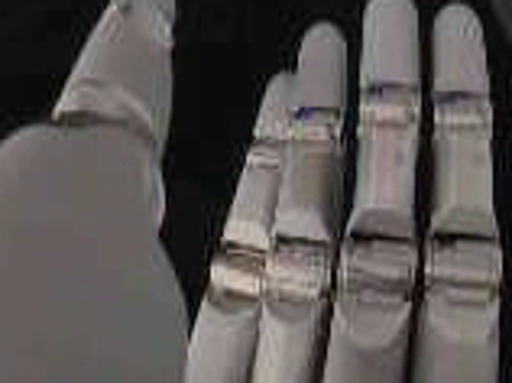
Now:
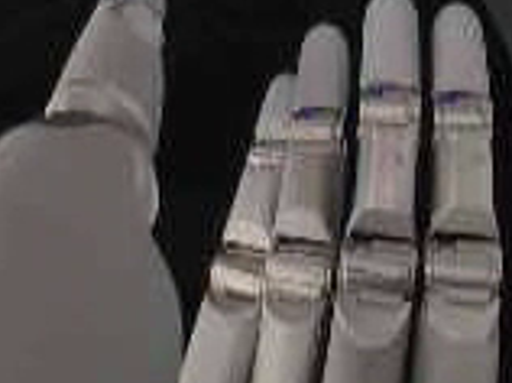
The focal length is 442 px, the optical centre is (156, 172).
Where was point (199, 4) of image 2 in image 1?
out of view
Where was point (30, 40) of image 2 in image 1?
[22, 38]
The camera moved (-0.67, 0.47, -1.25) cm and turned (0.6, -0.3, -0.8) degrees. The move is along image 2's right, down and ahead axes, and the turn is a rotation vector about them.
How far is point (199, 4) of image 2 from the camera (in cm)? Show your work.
In image 1: out of view, so can't triangulate
Depth by eye ≈ 76.2 cm
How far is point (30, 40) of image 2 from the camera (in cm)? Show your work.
In image 1: (22, 38)
Lens distortion: too large to triangulate
Depth by eye ≈ 88.1 cm
